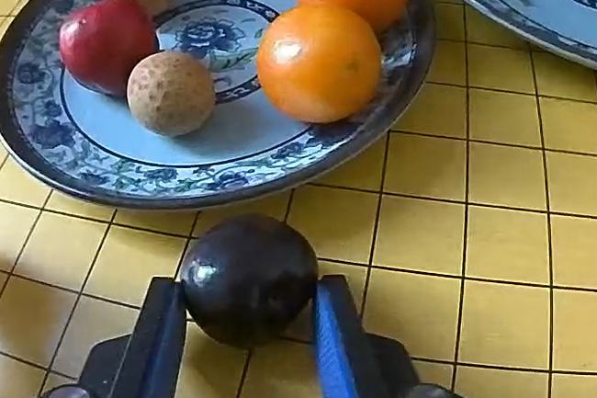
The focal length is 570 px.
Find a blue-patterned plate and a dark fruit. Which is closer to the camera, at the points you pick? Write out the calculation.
Blue-patterned plate: pixel (78, 138), depth: about 16.6 cm
Dark fruit: pixel (247, 275), depth: about 11.1 cm
Compare the depths: 11.1 < 16.6
Closer to the camera: dark fruit
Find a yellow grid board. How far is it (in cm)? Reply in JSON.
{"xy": [568, 242], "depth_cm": 13.0}
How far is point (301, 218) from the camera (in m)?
0.146
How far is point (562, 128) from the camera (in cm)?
15.3
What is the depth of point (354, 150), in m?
0.137
